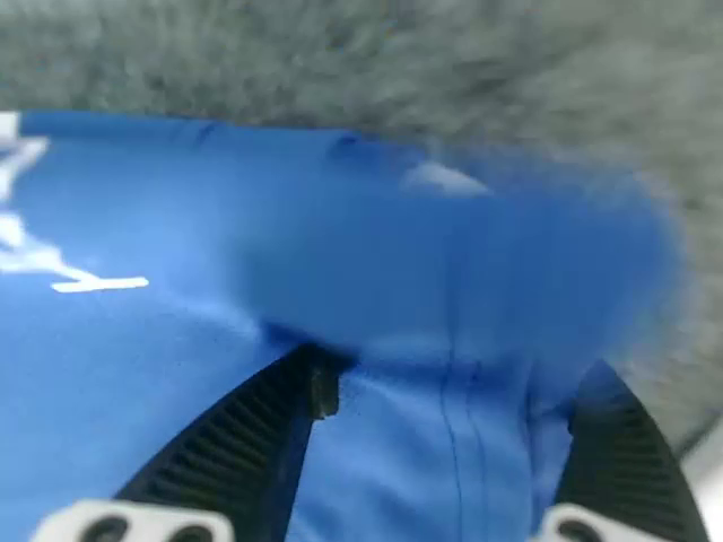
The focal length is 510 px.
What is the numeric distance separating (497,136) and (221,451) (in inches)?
3.03

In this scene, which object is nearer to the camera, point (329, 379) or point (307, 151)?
point (307, 151)

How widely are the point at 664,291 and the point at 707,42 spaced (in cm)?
5.1

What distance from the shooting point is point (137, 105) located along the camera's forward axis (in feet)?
0.318

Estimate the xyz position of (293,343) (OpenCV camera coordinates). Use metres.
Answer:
(-0.019, 0.017, 0.123)

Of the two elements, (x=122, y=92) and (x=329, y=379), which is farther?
(x=329, y=379)

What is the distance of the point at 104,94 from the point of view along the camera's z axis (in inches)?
3.77

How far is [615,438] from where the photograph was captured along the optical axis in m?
0.097

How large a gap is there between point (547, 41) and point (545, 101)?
0.010 metres

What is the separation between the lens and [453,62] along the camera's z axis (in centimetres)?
9.0

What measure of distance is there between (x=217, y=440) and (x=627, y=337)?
9.2cm

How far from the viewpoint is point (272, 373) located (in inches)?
4.46

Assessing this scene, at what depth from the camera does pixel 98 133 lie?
96 mm

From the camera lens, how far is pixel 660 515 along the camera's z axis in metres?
0.078

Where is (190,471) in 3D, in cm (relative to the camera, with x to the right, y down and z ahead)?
(-3.1, 3.3, 8.6)

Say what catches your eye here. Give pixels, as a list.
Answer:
- blue shirt (225,216)

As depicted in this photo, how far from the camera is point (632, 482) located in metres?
0.085
